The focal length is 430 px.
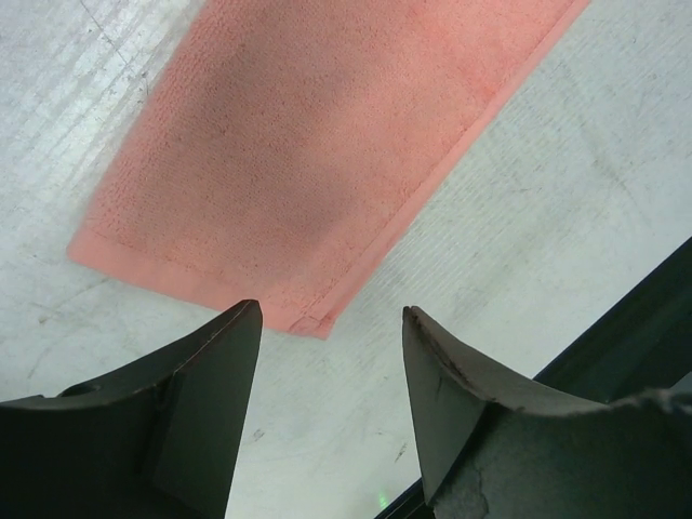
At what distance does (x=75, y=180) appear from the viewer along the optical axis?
0.17 m

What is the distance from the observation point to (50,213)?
169 millimetres

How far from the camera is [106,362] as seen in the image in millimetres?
204

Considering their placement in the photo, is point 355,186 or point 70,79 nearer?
point 70,79

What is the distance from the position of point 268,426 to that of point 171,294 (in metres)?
0.10

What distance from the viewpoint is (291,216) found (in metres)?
0.20

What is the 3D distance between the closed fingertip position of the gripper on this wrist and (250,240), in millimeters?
67

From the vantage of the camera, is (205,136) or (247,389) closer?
(247,389)

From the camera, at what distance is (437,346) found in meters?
0.10

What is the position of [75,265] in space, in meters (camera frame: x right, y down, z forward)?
(-0.115, 0.000, 0.180)

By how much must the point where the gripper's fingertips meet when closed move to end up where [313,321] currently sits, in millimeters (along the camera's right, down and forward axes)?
(-11, 13, 77)

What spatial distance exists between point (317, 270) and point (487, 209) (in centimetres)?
9.5

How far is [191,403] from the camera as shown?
8.6 cm

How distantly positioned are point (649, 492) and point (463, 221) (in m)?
0.20

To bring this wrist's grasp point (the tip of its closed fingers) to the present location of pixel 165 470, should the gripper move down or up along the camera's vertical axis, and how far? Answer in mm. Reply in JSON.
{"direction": "down", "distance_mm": 19}

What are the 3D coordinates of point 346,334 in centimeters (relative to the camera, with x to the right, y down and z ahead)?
(0.2, 3.9, 23.6)

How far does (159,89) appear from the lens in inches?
6.28

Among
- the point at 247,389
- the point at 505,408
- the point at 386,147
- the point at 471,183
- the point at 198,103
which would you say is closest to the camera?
the point at 505,408

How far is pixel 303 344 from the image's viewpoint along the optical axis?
231 mm

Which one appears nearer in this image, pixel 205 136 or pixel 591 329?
pixel 205 136

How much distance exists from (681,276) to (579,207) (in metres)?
0.12

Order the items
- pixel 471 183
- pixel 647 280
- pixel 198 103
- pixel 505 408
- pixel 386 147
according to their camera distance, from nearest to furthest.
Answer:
pixel 505 408 < pixel 198 103 < pixel 386 147 < pixel 471 183 < pixel 647 280

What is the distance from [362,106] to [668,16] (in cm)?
15.9

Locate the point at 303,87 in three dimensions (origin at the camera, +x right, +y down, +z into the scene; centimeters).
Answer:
(-1.7, -7.2, 17.3)

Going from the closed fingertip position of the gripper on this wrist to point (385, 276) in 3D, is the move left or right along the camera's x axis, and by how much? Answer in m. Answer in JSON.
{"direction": "right", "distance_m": 0.027}

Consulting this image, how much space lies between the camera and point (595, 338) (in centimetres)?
29.8

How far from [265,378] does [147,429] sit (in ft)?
0.56
